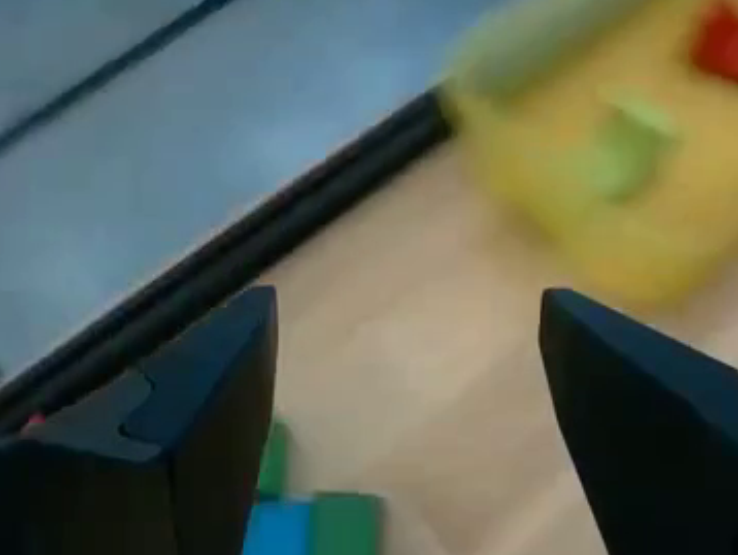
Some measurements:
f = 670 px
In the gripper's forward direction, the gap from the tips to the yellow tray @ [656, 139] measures 17.8 centimetres.
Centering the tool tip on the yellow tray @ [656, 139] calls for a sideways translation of 12.7 centimetres to the right.
